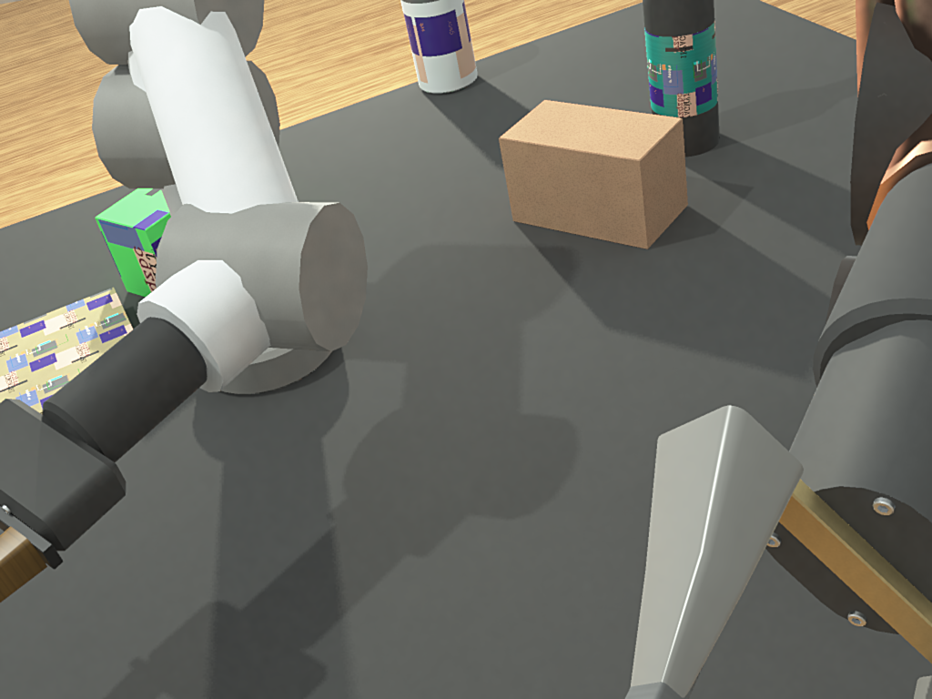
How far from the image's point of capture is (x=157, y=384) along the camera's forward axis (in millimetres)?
587

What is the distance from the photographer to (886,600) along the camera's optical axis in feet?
0.925

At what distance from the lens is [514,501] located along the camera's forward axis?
0.697 meters

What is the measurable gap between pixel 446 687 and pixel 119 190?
75.1 centimetres

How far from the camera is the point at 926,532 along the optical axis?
0.266 meters

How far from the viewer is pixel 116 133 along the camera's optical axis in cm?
73.1

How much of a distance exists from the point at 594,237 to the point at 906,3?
1.813 ft

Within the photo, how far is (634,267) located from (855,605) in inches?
23.47

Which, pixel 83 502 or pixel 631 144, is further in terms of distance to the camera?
pixel 631 144

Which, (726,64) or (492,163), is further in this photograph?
(726,64)

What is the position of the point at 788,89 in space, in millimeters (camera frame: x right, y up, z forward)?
(314, 253, 1074)

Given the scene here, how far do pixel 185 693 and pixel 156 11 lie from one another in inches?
16.22

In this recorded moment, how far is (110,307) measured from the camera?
3.043 feet

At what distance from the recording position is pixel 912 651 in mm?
563

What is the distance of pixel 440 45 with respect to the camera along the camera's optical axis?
1.169 metres

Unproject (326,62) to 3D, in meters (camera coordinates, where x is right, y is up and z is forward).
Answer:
(-0.405, 0.833, 3.204)

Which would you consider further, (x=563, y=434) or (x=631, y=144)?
(x=631, y=144)

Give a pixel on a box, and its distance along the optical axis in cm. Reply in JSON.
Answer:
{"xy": [596, 171], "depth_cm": 87.9}
